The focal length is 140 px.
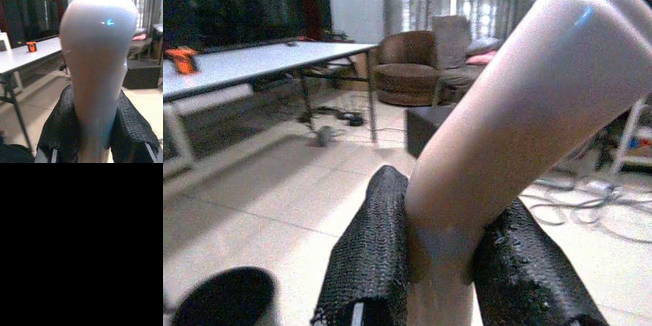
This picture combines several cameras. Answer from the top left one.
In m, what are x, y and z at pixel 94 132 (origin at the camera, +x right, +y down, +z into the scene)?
(0.006, 0.023, 0.064)

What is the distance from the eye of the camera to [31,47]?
1178mm

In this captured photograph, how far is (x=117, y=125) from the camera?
0.207 ft

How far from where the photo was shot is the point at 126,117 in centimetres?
6.3

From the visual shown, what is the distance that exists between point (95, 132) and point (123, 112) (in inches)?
0.63

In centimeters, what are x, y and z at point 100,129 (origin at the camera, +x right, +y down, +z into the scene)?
(0.9, 2.2, 6.3)

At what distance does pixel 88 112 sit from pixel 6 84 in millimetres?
892

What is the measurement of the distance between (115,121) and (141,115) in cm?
1.3

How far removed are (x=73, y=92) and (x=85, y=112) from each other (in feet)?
0.033

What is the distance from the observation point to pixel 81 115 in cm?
6.2

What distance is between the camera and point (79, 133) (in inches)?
2.64

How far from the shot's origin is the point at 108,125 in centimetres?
6.3

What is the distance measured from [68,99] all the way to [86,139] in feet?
0.071

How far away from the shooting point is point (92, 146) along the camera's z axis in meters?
0.070

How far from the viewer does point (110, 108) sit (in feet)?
0.193

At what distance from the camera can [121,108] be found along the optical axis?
0.067 meters

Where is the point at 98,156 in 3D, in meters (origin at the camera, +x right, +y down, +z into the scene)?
(0.009, 0.041, 0.076)
